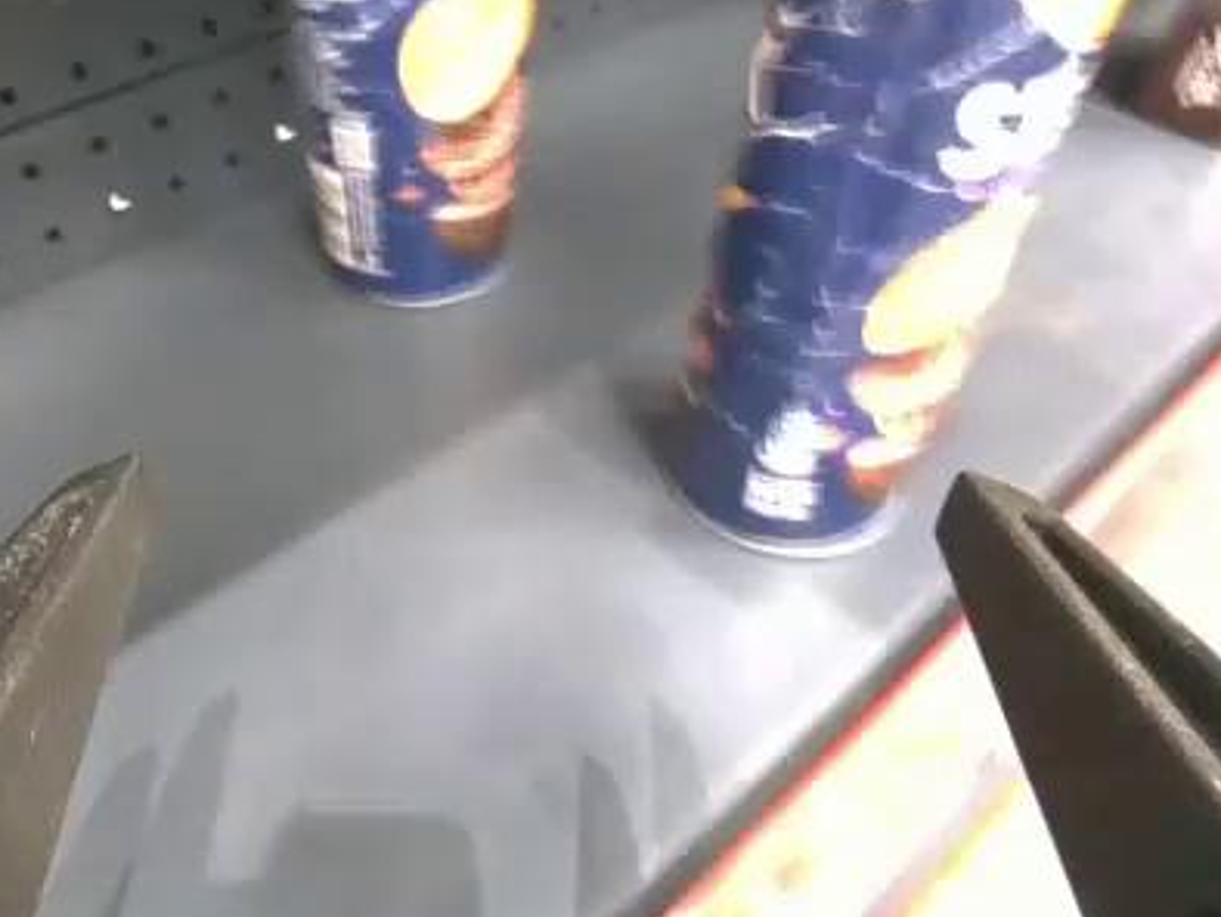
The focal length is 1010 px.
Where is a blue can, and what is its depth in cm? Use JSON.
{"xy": [413, 51], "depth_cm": 28.6}
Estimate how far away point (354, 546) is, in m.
0.28
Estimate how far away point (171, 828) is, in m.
0.22
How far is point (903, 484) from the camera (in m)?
0.31
